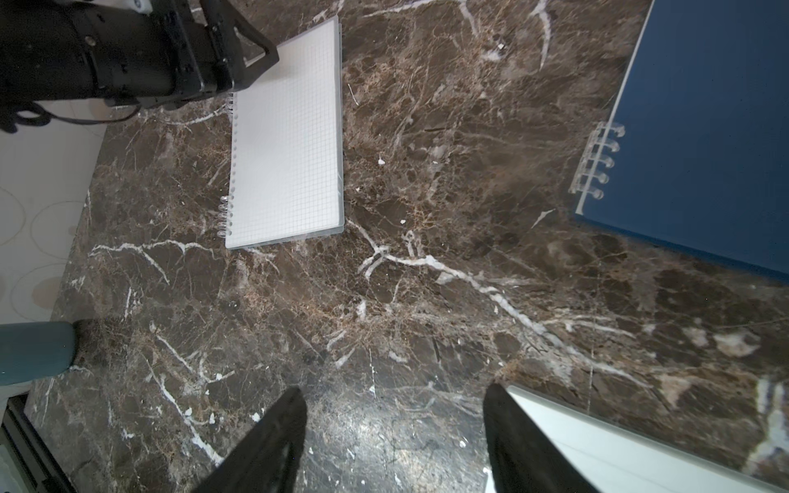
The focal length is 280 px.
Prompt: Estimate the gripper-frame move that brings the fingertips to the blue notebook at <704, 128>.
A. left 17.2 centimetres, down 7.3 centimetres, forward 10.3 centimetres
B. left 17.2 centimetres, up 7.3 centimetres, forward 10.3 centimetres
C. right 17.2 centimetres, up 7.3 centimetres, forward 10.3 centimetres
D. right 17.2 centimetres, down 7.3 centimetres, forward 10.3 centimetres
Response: C

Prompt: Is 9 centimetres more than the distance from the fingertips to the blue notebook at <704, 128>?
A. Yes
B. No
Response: B

